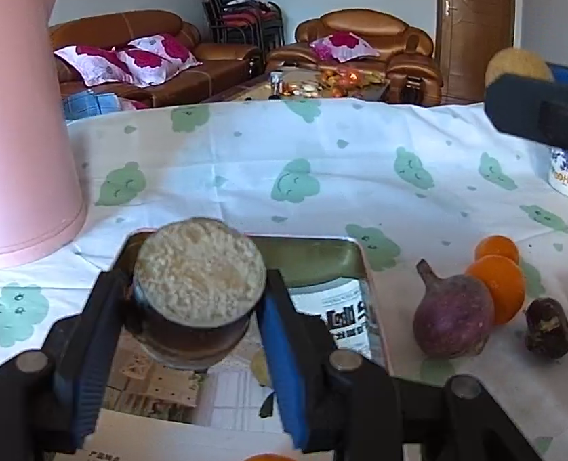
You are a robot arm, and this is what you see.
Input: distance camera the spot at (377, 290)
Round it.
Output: Approximately 29 centimetres.
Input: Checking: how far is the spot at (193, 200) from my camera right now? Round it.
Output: Approximately 38 centimetres.
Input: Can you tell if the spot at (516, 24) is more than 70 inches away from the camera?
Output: Yes.
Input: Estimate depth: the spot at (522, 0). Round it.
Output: Approximately 328 centimetres.
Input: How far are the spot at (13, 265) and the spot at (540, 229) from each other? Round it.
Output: Approximately 48 centimetres.
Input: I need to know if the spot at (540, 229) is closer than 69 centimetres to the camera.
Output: Yes.
